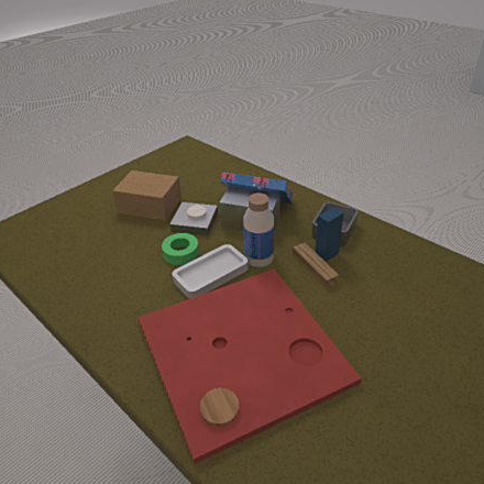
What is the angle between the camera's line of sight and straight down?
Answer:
51 degrees
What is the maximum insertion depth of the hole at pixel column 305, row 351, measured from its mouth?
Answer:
7 mm
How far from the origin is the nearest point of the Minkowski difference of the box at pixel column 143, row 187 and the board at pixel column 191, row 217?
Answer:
17 mm
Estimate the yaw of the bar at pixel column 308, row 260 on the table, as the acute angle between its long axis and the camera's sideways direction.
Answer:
61 degrees
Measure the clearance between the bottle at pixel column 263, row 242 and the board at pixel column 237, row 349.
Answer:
22 mm
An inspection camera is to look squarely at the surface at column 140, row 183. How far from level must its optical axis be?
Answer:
90 degrees
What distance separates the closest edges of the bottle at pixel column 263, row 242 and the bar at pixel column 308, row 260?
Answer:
31 mm
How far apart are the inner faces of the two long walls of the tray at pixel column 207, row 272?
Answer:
45 mm
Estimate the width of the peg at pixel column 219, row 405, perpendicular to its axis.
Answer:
44 mm
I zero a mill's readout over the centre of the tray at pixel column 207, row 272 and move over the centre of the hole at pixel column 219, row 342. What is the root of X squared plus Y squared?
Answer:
143 mm
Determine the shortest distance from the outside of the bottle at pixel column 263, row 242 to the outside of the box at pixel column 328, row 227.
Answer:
66 mm
